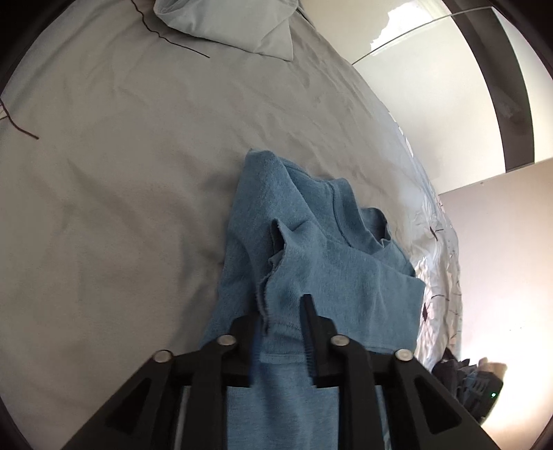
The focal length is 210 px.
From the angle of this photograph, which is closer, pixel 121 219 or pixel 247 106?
pixel 121 219

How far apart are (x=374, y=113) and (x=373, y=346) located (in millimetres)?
496

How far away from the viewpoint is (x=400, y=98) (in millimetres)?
696

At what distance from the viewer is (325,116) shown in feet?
0.889

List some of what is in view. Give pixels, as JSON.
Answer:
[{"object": "pillow", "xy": [238, 24]}]

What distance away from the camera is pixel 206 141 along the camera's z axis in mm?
151

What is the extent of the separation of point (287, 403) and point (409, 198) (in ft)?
1.570

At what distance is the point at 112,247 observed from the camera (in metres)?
0.098

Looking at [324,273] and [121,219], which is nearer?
[121,219]

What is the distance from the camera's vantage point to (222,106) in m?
0.167

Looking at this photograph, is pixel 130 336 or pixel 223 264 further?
pixel 223 264

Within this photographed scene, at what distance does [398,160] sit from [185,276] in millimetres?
515

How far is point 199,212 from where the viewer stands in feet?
0.452

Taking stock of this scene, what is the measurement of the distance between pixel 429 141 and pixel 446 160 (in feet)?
0.620

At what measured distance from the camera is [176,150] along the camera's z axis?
13.4 centimetres

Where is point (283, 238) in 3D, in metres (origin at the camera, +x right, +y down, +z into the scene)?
(0.003, -0.001, 0.126)

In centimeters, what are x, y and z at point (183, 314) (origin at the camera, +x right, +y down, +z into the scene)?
(-5.9, 4.5, 11.6)

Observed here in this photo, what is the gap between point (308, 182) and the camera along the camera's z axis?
0.590ft
